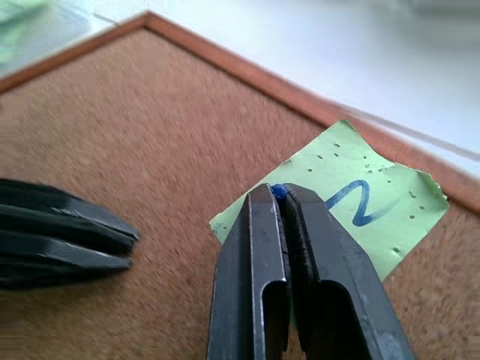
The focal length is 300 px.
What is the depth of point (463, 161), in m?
0.139
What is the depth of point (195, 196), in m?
0.150
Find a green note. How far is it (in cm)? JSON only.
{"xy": [407, 202], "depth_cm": 10.0}
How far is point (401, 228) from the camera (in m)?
0.100
